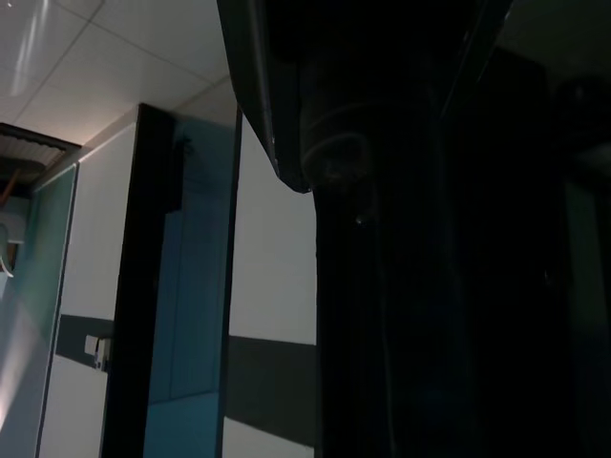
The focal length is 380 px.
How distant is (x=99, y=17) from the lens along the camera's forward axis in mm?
1050

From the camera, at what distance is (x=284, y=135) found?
7.0 cm

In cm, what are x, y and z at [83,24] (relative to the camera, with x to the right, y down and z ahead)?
(-64.0, -60.4, 106.8)

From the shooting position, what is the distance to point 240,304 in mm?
953

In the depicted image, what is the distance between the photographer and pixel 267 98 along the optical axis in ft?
0.21

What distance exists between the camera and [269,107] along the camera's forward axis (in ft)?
0.22

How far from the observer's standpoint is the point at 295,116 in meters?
0.07

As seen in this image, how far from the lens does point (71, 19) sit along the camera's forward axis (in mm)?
1052

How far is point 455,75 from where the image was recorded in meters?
0.06

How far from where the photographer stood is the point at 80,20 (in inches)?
41.59
